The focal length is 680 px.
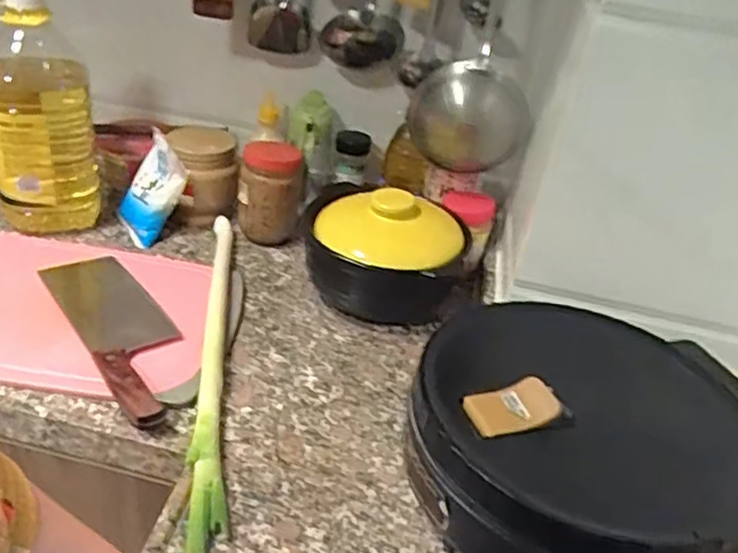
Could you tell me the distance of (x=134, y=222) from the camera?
969mm

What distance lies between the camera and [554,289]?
2.643 feet

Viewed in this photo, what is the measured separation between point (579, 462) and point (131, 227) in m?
0.702

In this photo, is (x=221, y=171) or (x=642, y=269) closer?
(x=642, y=269)

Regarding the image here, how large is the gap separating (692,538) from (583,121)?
15.78 inches

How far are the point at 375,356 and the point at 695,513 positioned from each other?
1.295 feet

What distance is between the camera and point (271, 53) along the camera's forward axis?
3.508 feet

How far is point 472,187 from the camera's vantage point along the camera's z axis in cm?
99.7

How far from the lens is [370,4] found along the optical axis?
0.917m

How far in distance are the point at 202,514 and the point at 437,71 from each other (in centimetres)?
64.2

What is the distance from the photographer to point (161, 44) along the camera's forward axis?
1094mm

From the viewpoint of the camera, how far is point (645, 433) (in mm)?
577

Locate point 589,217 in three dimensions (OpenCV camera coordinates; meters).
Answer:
(0.244, -0.065, 0.779)

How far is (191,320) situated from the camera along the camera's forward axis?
0.805m

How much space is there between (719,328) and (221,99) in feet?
2.575

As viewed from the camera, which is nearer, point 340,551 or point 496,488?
point 496,488

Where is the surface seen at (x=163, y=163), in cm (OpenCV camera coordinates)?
(-29.8, -16.4, 96.3)

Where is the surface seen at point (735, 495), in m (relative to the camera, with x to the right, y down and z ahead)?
(0.266, 0.160, 0.515)

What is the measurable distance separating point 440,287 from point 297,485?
30.3 cm

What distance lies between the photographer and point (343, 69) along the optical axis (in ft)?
3.419

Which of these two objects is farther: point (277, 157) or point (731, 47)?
point (277, 157)

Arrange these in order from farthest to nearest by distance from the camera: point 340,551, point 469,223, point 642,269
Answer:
point 469,223 > point 642,269 > point 340,551

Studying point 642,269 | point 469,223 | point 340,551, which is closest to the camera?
point 340,551
